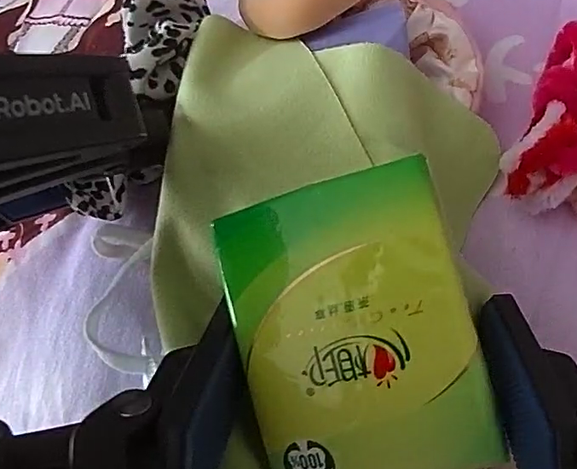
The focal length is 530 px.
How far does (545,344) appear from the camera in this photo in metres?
0.117

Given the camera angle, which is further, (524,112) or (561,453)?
(524,112)

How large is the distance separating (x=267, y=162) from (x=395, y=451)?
0.070 meters

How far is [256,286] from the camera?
0.100 metres

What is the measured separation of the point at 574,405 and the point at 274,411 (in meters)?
0.053

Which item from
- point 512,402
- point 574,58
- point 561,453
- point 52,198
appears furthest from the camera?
point 52,198

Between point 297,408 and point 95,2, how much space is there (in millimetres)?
222

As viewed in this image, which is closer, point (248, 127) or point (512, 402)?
point (512, 402)

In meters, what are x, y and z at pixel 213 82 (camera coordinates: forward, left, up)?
(0.136, 0.021, 0.040)

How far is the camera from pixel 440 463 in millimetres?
88

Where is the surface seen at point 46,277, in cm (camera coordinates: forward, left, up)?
(17.7, 8.9, -1.8)

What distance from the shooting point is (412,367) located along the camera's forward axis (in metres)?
0.090

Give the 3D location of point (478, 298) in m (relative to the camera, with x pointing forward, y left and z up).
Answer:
(0.116, -0.044, -0.016)

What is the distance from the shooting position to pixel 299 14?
13.8 cm

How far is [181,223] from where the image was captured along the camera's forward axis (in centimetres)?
12.8

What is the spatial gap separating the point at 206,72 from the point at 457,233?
3.15 inches

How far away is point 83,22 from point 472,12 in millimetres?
180

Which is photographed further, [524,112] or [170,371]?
[524,112]

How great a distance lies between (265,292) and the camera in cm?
9.9

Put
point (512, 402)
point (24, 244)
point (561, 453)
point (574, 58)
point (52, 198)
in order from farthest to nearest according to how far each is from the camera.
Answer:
point (24, 244)
point (52, 198)
point (574, 58)
point (512, 402)
point (561, 453)

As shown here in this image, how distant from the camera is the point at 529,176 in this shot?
0.118 metres

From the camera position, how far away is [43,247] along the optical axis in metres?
0.183
